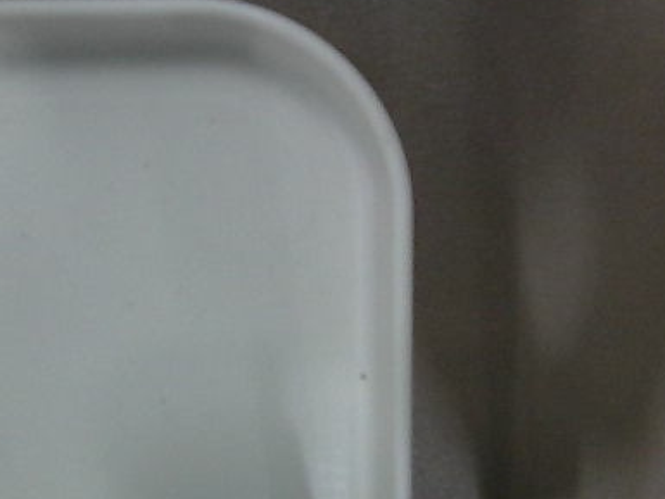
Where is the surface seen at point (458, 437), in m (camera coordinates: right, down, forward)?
(0.024, 0.036, 0.153)

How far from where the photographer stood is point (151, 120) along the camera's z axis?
0.453ft

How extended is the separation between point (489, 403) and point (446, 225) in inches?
1.41

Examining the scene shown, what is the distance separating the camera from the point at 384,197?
0.14m

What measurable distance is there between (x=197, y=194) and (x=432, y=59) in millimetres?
47

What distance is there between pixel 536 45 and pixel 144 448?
102 millimetres

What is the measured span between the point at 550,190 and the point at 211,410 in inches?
2.92

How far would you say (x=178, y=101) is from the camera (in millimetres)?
138

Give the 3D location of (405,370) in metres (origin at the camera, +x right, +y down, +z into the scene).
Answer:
(0.013, 0.022, 0.149)

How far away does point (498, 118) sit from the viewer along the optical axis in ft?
0.46

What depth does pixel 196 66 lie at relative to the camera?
0.14 metres

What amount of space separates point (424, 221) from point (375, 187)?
1.1 centimetres

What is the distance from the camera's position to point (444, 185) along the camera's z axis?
143 millimetres

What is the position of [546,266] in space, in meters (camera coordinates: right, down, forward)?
(0.040, 0.003, 0.147)

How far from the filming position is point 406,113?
13.9cm

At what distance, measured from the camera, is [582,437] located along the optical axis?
6.07 inches

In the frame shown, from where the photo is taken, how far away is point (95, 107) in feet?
0.45

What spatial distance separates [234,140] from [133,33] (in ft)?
0.08
